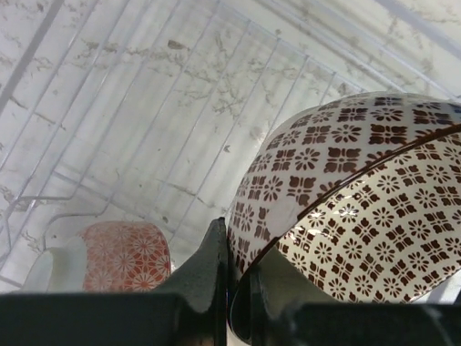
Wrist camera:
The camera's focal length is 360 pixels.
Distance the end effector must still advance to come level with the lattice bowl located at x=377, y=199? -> 2.0cm
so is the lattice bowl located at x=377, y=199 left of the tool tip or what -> no
